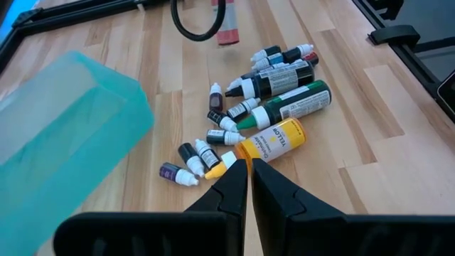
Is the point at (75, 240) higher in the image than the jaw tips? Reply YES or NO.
NO.

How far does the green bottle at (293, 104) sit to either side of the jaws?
Approximately 0.065 m to the right.

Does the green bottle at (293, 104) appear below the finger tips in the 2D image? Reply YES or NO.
NO.

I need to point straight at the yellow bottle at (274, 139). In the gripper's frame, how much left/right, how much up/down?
To line the gripper up with the yellow bottle at (274, 139) in its own frame, it should move 0.038 m to the right and 0.040 m down.

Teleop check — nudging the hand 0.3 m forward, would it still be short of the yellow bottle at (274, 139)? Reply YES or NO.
NO

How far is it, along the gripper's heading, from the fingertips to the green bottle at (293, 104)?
Still 0.171 m.

